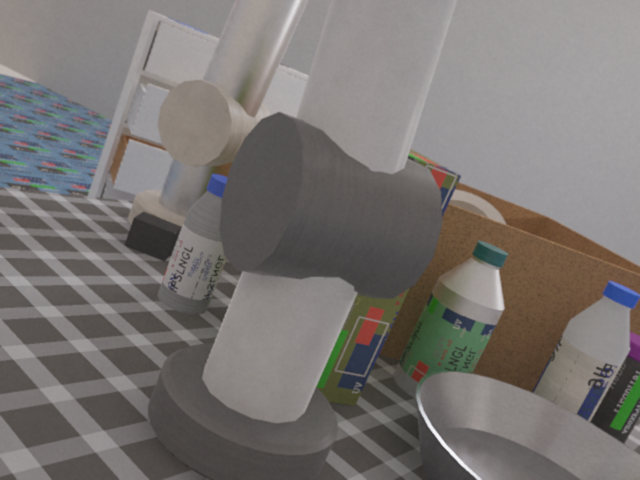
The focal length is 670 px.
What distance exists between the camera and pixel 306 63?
4219 mm

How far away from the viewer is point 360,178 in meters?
0.369

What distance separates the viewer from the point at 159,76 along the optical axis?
6.612ft

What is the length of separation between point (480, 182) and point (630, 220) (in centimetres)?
82.0

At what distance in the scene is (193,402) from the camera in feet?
1.295

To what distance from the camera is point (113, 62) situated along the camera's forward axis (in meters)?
4.778

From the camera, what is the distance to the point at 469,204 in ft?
2.744

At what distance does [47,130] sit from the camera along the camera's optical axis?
3.789m

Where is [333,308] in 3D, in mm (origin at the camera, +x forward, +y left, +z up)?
(396, -8, -41)

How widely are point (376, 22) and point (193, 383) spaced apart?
240 mm

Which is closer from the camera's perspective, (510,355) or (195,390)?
(195,390)

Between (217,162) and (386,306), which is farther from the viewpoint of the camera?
(217,162)

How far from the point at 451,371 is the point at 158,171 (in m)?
1.532

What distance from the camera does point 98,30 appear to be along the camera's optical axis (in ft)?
15.771

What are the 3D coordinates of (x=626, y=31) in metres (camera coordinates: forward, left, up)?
(3.522, -1.614, 1.098)

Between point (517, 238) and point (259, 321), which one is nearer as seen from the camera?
point (259, 321)

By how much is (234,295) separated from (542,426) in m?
0.350
